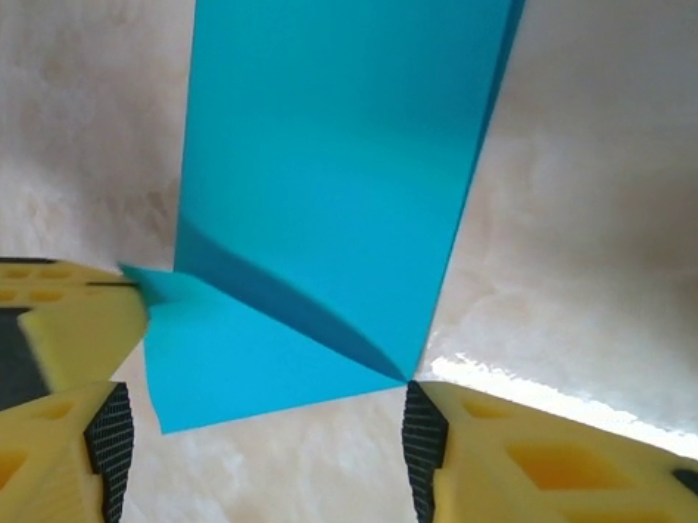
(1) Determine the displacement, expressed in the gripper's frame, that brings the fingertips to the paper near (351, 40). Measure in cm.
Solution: right 2.0 cm / up 4.5 cm / forward 7.1 cm
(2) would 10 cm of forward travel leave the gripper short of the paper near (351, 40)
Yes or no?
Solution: no
